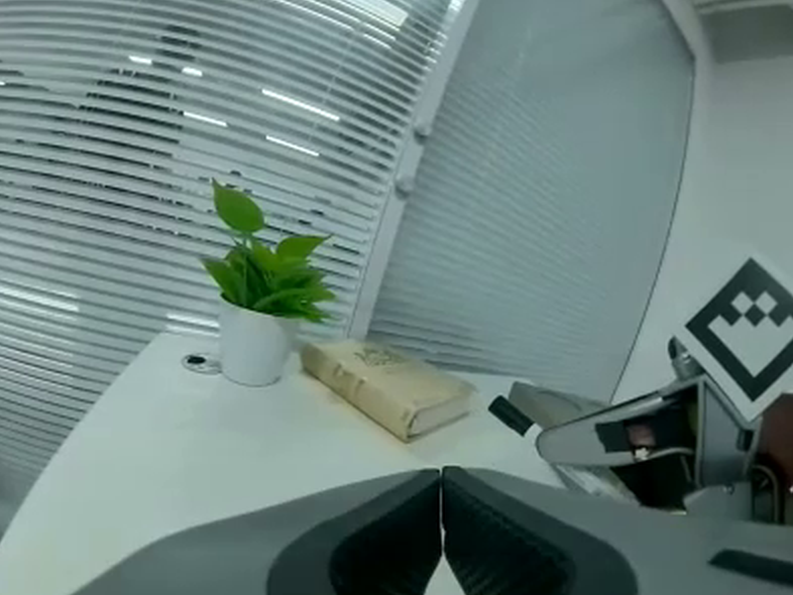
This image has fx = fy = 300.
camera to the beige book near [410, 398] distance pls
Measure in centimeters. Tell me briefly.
Roughly 35.0 cm.
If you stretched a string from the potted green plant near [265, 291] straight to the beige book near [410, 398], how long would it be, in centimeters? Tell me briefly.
Around 21.8 cm, point to point.
